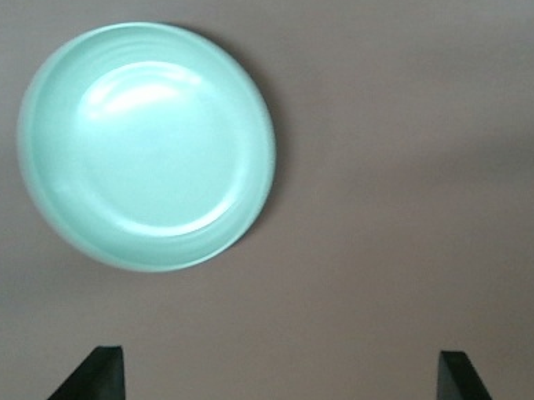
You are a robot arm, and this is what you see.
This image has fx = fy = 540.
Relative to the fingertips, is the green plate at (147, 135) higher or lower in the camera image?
higher

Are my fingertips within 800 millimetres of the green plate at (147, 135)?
yes

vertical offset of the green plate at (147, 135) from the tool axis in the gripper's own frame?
up by 70 millimetres

